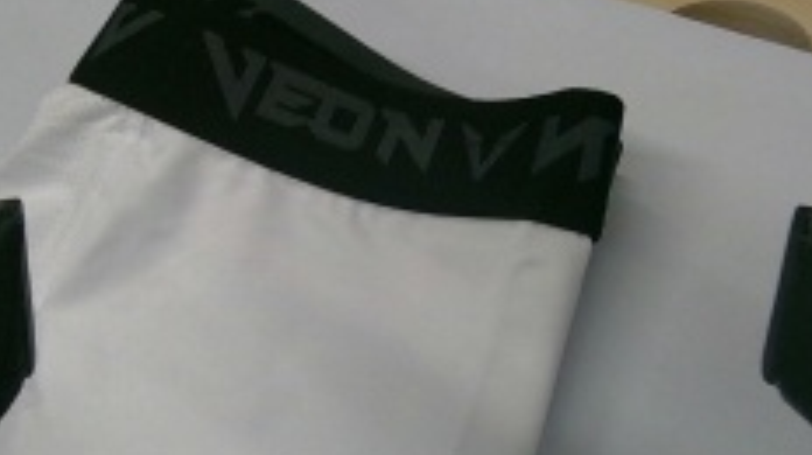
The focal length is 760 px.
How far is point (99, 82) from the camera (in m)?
0.216
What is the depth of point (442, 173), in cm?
19.0
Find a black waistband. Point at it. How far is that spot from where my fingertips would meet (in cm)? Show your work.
Where the fingertips would meet: pixel (381, 212), depth ≈ 11.2 cm
Black waistband: pixel (215, 54), depth ≈ 20.6 cm
Forward = object depth − fingertip depth = 20.6 − 11.2 = 9.4 cm
Right of the fingertips ≈ -3.7 cm
Down from the fingertips ≈ -3.7 cm
Distance = √(forward² + right² + down²) = √(9.4² + (-3.7)² + (-3.7)²) = 10.8 cm
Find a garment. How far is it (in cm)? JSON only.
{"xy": [313, 225], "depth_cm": 19.6}
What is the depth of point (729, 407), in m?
0.162
